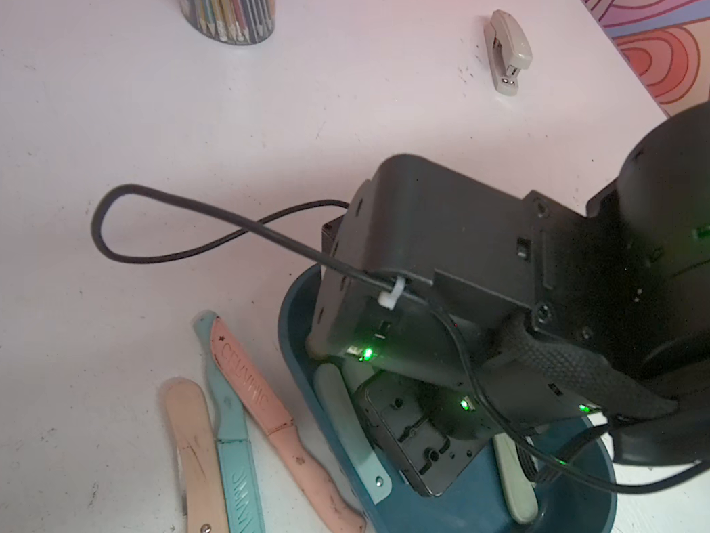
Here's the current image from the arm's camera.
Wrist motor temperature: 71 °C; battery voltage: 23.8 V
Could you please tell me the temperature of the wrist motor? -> The wrist motor temperature is 71 °C.
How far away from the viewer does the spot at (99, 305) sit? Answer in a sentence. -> The spot at (99, 305) has a depth from the camera of 33.3 cm.
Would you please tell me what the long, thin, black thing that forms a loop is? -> A black cable
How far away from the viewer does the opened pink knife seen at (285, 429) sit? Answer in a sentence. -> The opened pink knife seen at (285, 429) appears at a camera distance of 30.3 cm.
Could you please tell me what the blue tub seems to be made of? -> It seems to be made of plastic.
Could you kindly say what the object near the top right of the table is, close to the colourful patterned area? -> It is a light grey stapler.
